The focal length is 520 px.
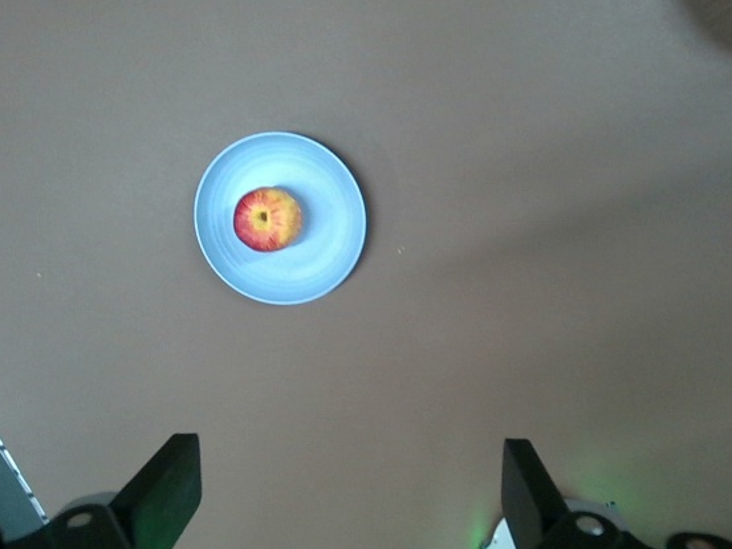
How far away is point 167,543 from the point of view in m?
0.133

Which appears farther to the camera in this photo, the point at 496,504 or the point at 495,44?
the point at 496,504

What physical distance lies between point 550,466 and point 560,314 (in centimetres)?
21.3

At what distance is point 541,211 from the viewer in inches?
23.51

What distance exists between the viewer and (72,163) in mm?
621

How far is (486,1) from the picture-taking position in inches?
21.59

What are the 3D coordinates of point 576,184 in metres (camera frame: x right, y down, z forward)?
(0.245, -0.104, 0.587)

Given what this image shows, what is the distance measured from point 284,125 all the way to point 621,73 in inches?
15.04

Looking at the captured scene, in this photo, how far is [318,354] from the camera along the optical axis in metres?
0.659

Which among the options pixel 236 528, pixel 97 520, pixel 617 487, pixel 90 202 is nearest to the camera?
pixel 97 520

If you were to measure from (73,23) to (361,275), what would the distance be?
43.0 centimetres

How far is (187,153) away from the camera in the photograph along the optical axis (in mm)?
609

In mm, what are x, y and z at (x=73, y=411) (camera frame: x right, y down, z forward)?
(-393, 185, 701)

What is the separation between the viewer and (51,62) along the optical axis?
23.40 inches

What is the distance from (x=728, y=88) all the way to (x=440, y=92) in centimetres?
31.9

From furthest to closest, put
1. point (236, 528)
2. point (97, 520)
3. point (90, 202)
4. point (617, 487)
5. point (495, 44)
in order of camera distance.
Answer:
point (236, 528), point (617, 487), point (90, 202), point (495, 44), point (97, 520)

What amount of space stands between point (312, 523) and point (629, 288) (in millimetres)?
528

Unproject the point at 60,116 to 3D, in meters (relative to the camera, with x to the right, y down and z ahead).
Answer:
(-0.356, -0.185, 0.608)

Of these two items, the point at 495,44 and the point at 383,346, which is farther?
the point at 383,346

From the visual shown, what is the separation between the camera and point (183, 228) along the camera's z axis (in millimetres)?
631

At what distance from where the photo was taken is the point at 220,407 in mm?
686

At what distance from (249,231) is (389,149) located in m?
0.184
